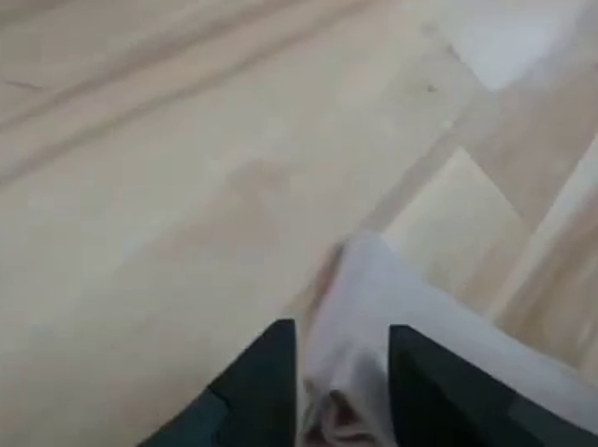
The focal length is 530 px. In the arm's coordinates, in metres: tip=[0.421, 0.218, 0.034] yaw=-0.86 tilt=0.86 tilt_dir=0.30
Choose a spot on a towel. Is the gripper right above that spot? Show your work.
Towel: at (379, 295)
Spot straight below the gripper: (276, 373)
Gap right in the image ≈ 0.032 m
Gap up in the image ≈ 0.025 m
Image right, in the arm's axes = (cos(yaw), sin(yaw)) = (cos(-0.86), sin(-0.86)) = (0.652, -0.758)
Image up, in the arm's axes = (-sin(yaw), cos(yaw)) = (0.758, 0.652)
Move = gap right · image right + gap up · image up = 0.032 · (0.652, -0.758) + 0.025 · (0.758, 0.652) = (0.040, -0.008) m
Goal = tip + move = (0.421, 0.218) + (0.040, -0.008) = (0.461, 0.210) m
Length of the move = √(0.040² + (-0.008)²) = 0.041 m
Lined up (within 0.02 m)? 0.041 ≥ 0.02, so no
